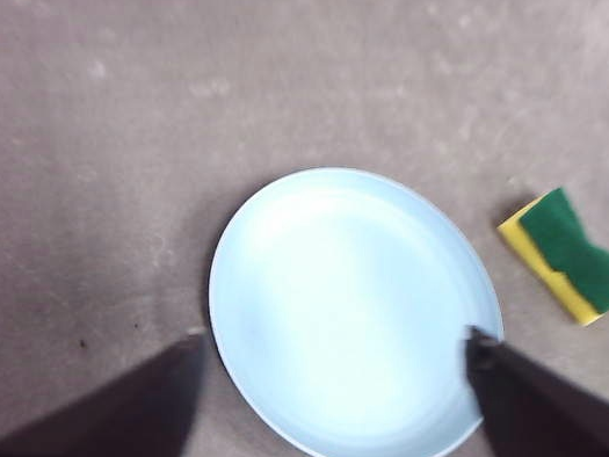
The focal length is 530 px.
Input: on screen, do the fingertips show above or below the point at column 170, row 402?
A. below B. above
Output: B
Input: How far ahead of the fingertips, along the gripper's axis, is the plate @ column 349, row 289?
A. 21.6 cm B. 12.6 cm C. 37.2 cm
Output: A
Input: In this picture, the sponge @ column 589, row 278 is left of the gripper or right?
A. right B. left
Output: A
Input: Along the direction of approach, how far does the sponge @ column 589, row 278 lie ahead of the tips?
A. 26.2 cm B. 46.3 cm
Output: A
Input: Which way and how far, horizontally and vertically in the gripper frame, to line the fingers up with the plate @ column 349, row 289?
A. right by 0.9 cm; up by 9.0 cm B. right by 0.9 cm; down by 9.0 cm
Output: B
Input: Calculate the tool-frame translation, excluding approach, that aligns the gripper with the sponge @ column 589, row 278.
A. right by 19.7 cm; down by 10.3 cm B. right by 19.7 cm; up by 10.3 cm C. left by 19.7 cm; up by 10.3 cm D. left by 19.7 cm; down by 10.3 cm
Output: A
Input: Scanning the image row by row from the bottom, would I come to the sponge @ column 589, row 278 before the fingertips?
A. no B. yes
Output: A
